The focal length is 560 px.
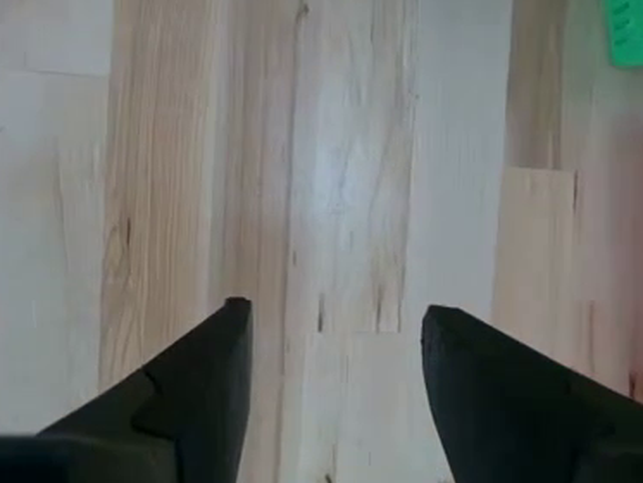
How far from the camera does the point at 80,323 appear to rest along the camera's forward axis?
22.6 centimetres

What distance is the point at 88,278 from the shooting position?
0.23m

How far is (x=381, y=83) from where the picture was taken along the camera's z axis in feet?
0.81

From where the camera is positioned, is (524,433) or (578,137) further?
(578,137)

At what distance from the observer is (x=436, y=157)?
0.26 m

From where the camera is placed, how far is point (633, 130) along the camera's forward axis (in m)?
0.28

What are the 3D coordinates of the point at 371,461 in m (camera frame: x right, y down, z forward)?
(0.022, 0.100, 0.261)

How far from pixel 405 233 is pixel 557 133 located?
88 millimetres

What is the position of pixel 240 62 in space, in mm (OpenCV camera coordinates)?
(-34, -75, 233)

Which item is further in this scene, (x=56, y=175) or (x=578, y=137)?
(x=578, y=137)

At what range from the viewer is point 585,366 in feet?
0.93

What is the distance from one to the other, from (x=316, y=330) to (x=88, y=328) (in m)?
0.10

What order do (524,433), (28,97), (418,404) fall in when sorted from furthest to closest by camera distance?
1. (418,404)
2. (28,97)
3. (524,433)

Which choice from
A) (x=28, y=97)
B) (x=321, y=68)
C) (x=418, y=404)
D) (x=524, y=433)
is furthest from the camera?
(x=418, y=404)

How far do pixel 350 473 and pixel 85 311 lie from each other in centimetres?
13.9

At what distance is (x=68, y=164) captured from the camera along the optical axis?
22.0cm

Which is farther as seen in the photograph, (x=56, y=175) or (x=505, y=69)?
(x=505, y=69)

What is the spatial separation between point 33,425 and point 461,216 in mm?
206

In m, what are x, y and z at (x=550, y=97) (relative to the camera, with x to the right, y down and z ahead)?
(0.107, -0.067, 0.267)

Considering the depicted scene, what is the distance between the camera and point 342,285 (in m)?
0.25

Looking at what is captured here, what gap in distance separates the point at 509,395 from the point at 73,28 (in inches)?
8.53

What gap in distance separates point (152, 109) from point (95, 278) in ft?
0.24

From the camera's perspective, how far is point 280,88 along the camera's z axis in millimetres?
238
